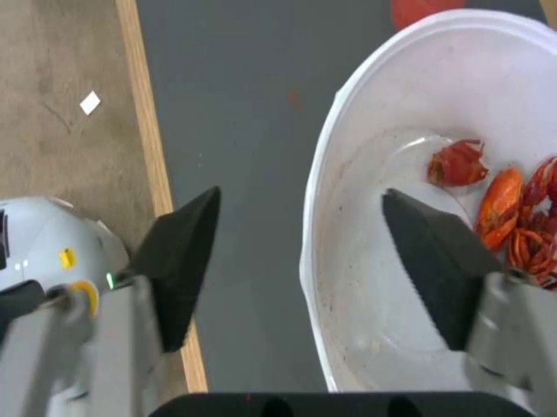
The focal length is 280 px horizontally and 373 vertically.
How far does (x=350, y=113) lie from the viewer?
7.32 inches

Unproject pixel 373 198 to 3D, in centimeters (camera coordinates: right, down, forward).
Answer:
(8.4, -0.6, 25.3)

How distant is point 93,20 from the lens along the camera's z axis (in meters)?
1.07

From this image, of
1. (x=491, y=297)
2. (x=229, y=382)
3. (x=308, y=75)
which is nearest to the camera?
(x=491, y=297)

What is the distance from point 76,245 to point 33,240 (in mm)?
100

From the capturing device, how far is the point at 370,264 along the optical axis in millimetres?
247

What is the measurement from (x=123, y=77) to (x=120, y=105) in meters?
0.08

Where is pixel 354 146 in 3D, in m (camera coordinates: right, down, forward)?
(0.065, -0.040, 0.244)

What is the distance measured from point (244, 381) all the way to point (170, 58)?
0.746ft

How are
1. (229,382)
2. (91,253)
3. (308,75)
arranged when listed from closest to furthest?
(229,382) < (308,75) < (91,253)

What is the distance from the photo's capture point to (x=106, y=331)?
0.218 feet

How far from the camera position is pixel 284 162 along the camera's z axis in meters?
0.26

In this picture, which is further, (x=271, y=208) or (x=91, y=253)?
(x=91, y=253)

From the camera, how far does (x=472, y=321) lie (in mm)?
84

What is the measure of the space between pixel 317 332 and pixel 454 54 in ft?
0.57

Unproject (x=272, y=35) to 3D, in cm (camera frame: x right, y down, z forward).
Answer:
(-0.6, -12.5, 27.1)

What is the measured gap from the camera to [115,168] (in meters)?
1.01

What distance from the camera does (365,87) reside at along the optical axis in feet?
0.59

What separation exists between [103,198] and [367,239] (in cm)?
102.4

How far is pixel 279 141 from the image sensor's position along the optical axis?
25.7cm

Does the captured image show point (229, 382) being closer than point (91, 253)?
Yes

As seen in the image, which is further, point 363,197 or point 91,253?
point 91,253
